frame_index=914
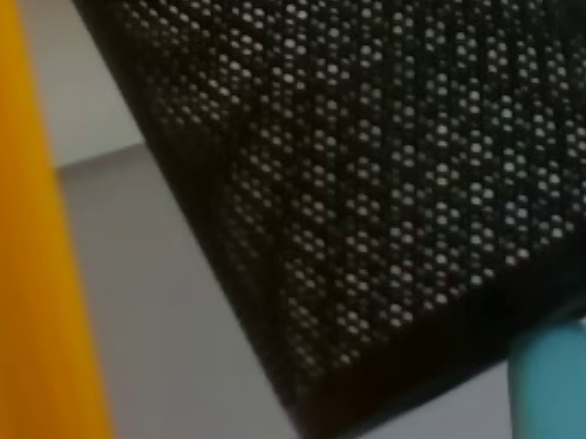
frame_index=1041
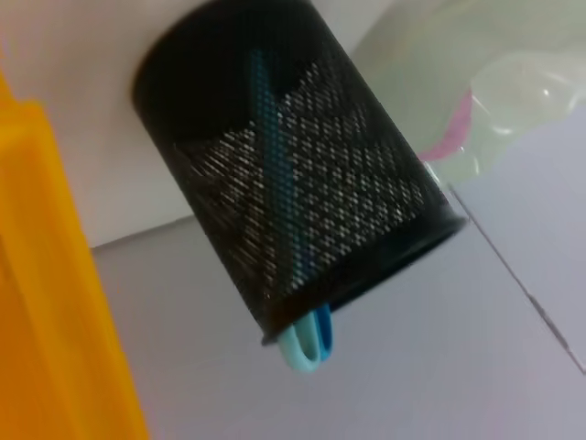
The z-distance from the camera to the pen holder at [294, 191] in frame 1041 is 173 millimeters.
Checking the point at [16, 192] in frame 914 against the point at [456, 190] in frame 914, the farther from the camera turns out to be the point at [456, 190] in frame 914.
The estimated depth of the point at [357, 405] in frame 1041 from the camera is 337 millimeters.
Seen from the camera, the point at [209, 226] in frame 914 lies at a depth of 206 millimeters.
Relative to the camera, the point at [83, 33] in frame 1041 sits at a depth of 164 millimeters.
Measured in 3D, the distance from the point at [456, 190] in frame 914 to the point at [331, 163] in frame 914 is 19 millimeters.
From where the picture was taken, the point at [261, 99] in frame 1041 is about 180 millimeters away.
